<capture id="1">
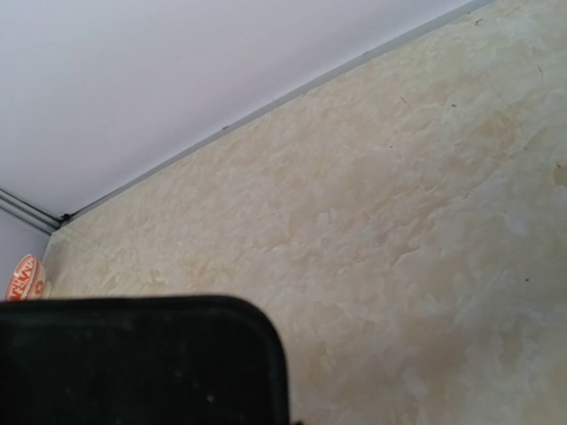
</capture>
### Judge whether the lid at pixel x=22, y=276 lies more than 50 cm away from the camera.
yes

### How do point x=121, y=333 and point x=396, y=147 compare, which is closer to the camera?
point x=121, y=333

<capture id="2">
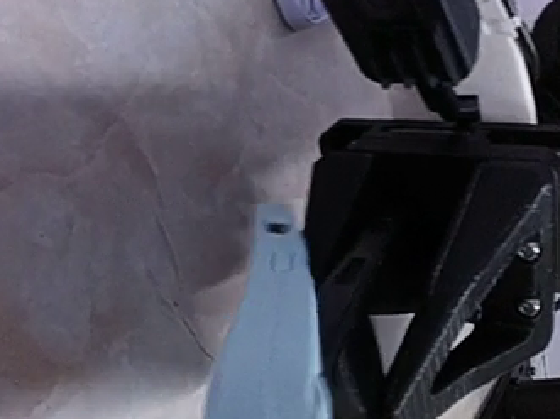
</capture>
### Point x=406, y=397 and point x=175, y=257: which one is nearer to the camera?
point x=406, y=397

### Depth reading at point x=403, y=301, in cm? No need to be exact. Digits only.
15

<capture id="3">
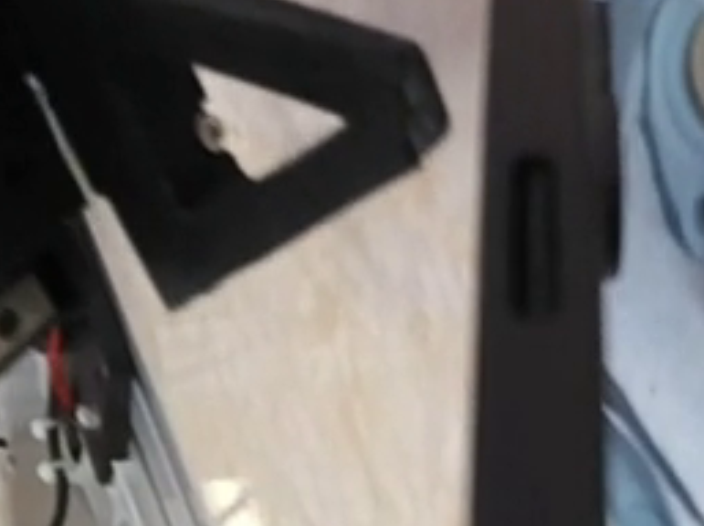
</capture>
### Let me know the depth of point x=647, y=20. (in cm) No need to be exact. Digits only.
18

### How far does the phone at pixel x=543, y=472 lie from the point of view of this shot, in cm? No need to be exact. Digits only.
7

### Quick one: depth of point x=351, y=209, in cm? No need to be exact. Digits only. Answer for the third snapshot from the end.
42

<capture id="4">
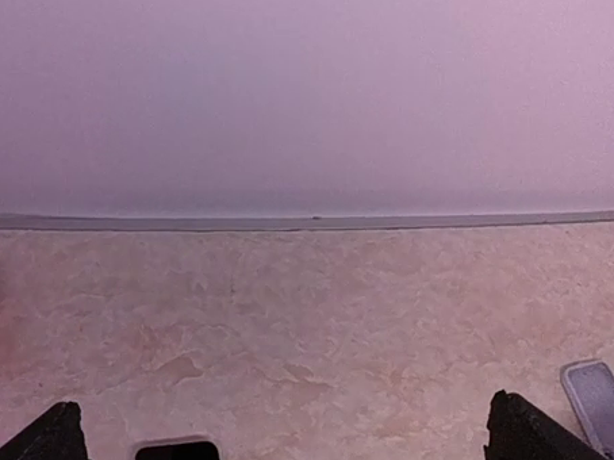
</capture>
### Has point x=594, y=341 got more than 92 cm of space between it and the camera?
no

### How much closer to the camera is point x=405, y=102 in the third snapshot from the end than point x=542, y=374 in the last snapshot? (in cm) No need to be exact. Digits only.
28

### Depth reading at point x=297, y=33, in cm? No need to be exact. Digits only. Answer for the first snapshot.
54

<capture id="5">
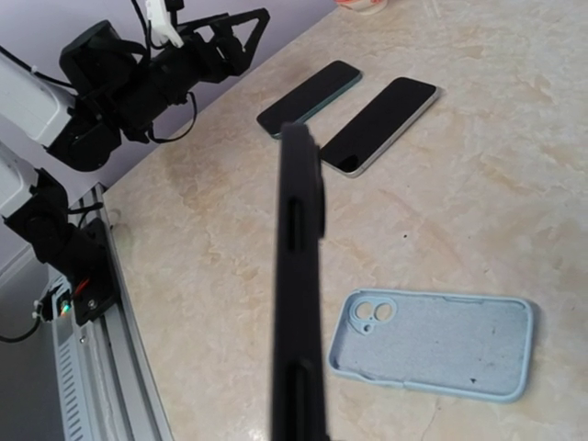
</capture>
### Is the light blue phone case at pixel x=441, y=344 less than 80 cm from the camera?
yes

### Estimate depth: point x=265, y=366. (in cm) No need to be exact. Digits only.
40

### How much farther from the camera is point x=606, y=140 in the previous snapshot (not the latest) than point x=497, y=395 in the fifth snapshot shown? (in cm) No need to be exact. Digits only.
37

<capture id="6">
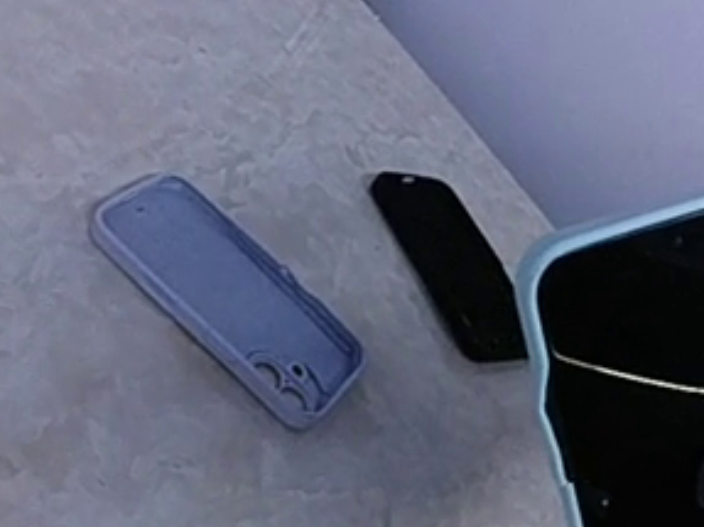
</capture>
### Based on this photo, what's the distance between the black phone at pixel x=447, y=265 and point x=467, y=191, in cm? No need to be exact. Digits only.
12

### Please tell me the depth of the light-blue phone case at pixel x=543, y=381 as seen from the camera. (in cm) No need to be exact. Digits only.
22

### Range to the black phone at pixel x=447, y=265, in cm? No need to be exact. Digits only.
56

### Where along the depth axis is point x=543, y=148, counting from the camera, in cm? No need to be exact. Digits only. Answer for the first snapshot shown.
32

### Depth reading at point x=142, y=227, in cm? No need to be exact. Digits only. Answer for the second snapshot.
20

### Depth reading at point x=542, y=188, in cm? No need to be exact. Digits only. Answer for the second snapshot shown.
15

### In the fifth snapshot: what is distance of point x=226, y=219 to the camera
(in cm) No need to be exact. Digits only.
55

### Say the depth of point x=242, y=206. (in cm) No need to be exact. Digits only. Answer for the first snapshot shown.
53

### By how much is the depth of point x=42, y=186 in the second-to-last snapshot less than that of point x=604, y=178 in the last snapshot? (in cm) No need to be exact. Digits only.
23

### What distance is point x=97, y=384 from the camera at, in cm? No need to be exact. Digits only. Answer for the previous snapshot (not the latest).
47

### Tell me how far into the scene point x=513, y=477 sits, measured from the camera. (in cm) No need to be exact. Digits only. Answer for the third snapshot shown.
7

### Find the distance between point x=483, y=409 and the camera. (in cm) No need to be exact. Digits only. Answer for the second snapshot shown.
47

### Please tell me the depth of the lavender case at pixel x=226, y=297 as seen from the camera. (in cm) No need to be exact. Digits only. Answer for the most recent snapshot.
44

